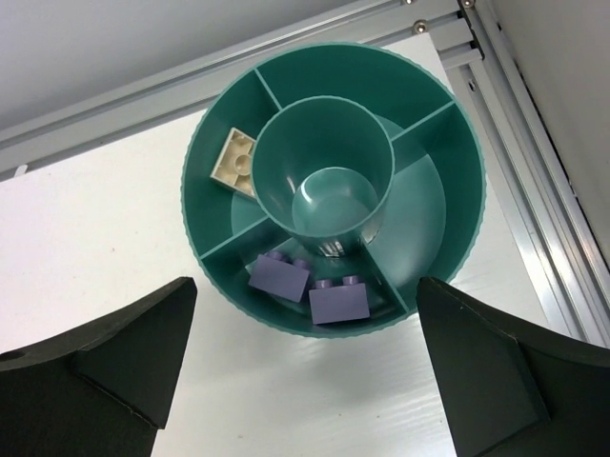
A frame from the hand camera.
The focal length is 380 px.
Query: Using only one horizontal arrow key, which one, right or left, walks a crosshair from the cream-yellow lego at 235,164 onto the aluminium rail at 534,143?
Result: right
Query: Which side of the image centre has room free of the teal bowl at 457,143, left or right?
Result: left
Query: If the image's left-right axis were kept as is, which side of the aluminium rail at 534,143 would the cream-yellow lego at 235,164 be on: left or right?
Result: left
